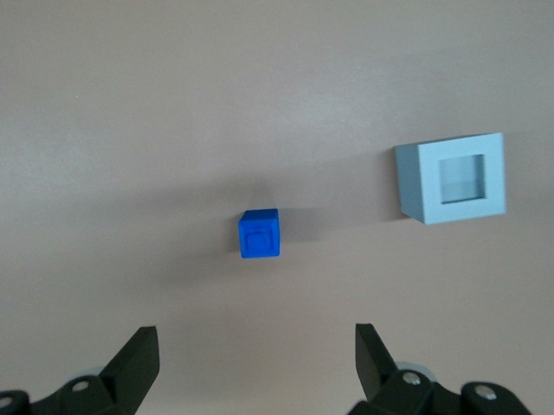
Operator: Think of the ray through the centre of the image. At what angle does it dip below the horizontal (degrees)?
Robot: 80°.
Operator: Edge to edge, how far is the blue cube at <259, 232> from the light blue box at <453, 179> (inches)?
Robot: 6.2 in.
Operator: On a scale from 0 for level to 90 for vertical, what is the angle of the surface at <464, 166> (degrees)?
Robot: 6°.
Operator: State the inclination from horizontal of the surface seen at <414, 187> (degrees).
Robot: 89°.
